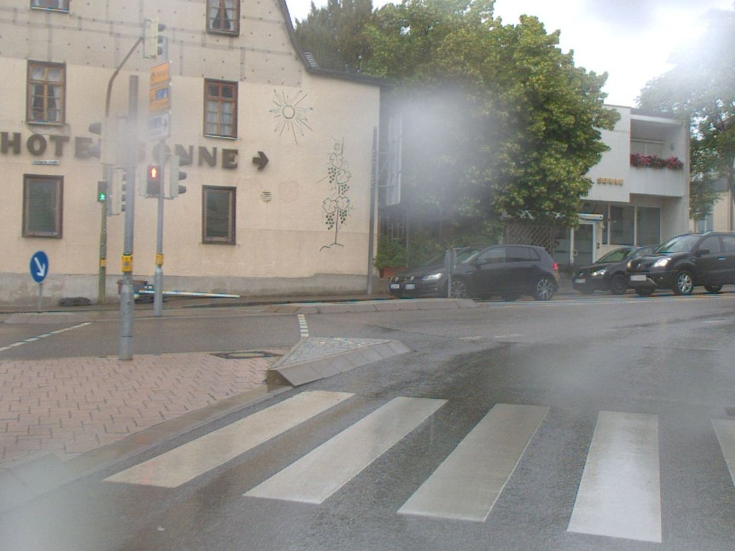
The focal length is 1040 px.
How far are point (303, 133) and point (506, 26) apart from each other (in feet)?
34.6

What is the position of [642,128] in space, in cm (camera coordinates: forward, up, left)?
(4739, 643, -1259)

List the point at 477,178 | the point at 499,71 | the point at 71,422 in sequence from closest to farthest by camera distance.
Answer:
the point at 71,422
the point at 477,178
the point at 499,71

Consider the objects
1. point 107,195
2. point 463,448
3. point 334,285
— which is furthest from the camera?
point 334,285

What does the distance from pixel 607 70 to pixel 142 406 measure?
32704 millimetres

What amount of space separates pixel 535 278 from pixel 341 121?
9.28 meters

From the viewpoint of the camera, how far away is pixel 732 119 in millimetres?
43979

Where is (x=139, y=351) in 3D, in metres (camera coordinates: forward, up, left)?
(13.66, -0.95, 2.97)

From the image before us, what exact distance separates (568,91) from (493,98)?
10.4ft

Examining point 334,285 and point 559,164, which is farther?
point 559,164

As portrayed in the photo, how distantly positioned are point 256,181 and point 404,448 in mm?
24472

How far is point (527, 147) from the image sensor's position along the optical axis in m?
35.8

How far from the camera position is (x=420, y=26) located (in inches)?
1400

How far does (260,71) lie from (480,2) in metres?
8.97

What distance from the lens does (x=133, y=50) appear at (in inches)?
1179

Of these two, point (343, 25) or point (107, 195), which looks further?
point (343, 25)

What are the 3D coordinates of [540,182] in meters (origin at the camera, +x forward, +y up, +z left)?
(35.51, 3.04, -5.92)

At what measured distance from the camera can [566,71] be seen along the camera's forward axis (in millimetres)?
38391

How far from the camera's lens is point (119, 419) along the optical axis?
8.51 meters

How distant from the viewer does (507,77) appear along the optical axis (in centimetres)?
3563

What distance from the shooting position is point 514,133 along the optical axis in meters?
35.1

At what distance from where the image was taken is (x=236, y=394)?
974 centimetres
